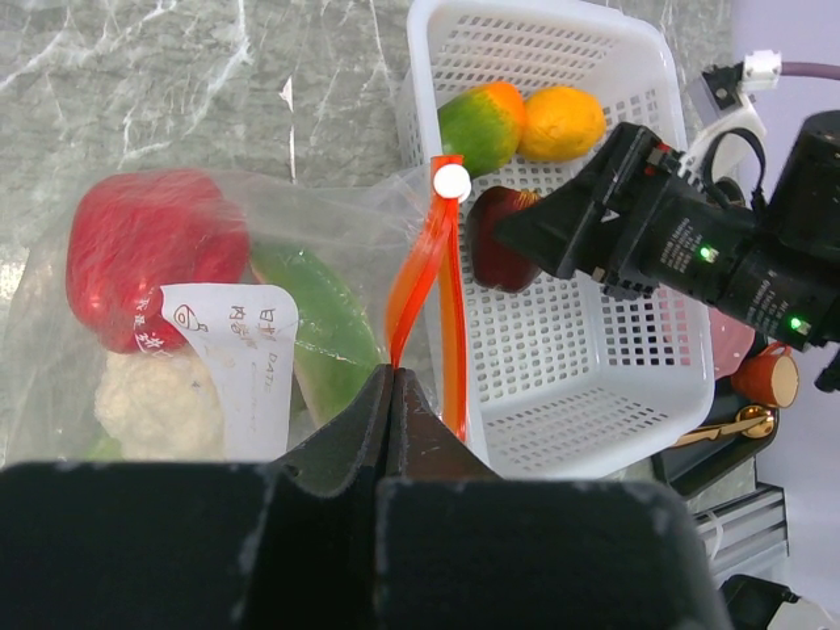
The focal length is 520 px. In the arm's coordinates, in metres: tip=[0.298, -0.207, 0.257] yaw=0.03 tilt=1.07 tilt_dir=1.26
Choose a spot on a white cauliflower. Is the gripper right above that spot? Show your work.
White cauliflower: at (159, 406)
Going straight down, the gripper lands at: (278, 372)
Offset right in the image ≈ -0.050 m
Offset up in the image ≈ -0.020 m
Image right, in the arm's axes = (cos(yaw), sin(yaw)) = (cos(0.03), sin(0.03)) = (1.000, 0.030)
Image up, in the arm's axes = (-sin(yaw), cos(yaw)) = (-0.030, 1.000)
Move = offset right × image right + offset up × image up = -0.050 × (1.000, 0.030) + (-0.020) × (-0.030, 1.000) = (-0.049, -0.022) m
New position = tip + move = (0.298, -0.207) + (-0.049, -0.022) = (0.249, -0.229) m
Distance to move = √((-0.049)² + (-0.022)²) = 0.054 m
Lined up (within 0.02 m)? 0.054 ≥ 0.02, so no
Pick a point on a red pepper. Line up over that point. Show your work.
Red pepper: at (152, 229)
Going straight down, the gripper lands at: (278, 372)
Offset right in the image ≈ -0.059 m
Offset up in the image ≈ 0.075 m
Image right, in the arm's axes = (cos(yaw), sin(yaw)) = (cos(0.03), sin(0.03)) = (1.000, 0.030)
Image up, in the arm's axes = (-sin(yaw), cos(yaw)) = (-0.030, 1.000)
Move = offset right × image right + offset up × image up = -0.059 × (1.000, 0.030) + 0.075 × (-0.030, 1.000) = (-0.061, 0.073) m
New position = tip + move = (0.298, -0.207) + (-0.061, 0.073) = (0.237, -0.134) m
Distance to move = √((-0.061)² + 0.073²) = 0.095 m
Lined up before moving (within 0.02 m)? 0.095 ≥ 0.02, so no
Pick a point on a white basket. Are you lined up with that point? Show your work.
White basket: at (587, 381)
Going straight down, the gripper lands at: (278, 372)
Offset right in the image ≈ 0.333 m
Offset up in the image ≈ -0.010 m
Image right, in the arm's axes = (cos(yaw), sin(yaw)) = (cos(0.03), sin(0.03)) = (1.000, 0.030)
Image up, in the arm's axes = (-sin(yaw), cos(yaw)) = (-0.030, 1.000)
Move = offset right × image right + offset up × image up = 0.333 × (1.000, 0.030) + (-0.010) × (-0.030, 1.000) = (0.333, 0.000) m
New position = tip + move = (0.298, -0.207) + (0.333, 0.000) = (0.631, -0.207) m
Distance to move = √(0.333² + 0.000²) = 0.333 m
Lined up (within 0.02 m)? 0.333 ≥ 0.02, so no
